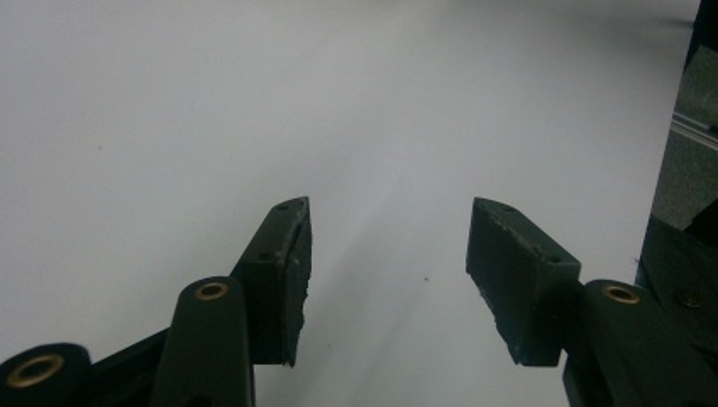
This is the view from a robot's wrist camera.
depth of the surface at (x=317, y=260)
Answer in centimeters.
19.6 centimeters
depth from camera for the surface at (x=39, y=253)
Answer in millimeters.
188 millimeters
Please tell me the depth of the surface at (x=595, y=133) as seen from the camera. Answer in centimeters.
25.4 centimeters
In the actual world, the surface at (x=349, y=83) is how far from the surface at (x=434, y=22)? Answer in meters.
0.100 meters
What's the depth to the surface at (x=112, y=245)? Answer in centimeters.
19.2 centimeters
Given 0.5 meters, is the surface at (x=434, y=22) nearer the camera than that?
yes
